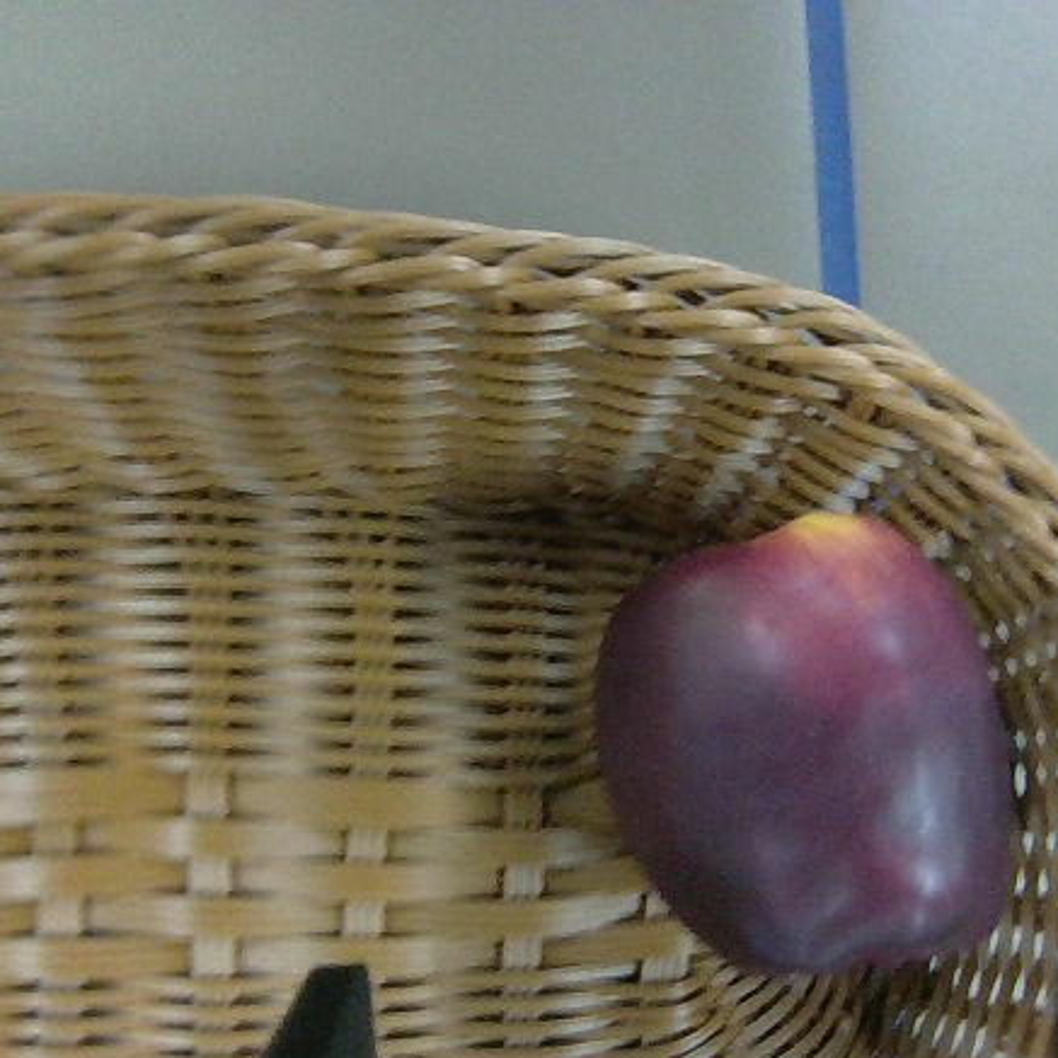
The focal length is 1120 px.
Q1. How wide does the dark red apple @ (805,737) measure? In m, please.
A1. 0.076 meters

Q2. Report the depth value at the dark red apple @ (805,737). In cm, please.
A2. 19.7 centimeters

